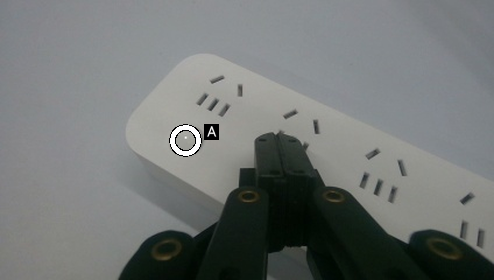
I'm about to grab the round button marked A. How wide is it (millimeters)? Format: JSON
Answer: {"estimate_mm": 15}
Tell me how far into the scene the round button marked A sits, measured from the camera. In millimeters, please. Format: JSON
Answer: {"estimate_mm": 114}
